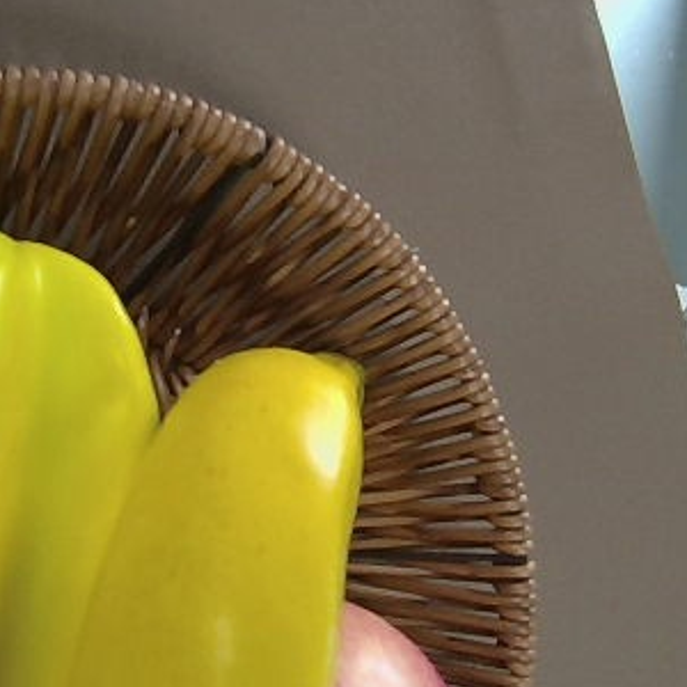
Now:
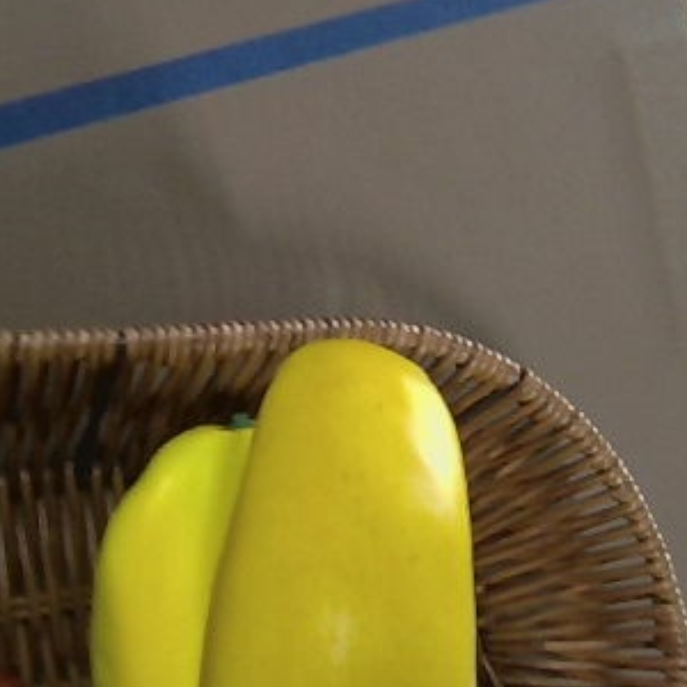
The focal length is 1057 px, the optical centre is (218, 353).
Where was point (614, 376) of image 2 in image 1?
[434, 162]
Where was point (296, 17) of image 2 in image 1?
out of view
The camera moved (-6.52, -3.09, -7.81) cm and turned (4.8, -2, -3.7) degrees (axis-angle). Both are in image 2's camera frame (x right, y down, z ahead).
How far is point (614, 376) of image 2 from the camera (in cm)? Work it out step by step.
Match in image 1: (434, 162)
Lens distortion: small
With the camera's turn undone = (434, 162) rotated by (-4.8, 2, 3.7) degrees = (479, 266)
Disparity in x = 479 - 614 = -135 px
Pixels from centre = 479 - 218 = 261 px
Depth = (focal length * move right - pixels from centre * move ahead) / disparity = (1057 * (-6.52) - 261 * (-7.81)) / (-135) = (-6891.64 - (-2038.41)) / (-135) = -4853.23 / (-135) = 35.9 cm
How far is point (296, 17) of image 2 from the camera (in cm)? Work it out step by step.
Match in image 1: out of view, so can't triangulate
Depth by eye ≈ 31.0 cm
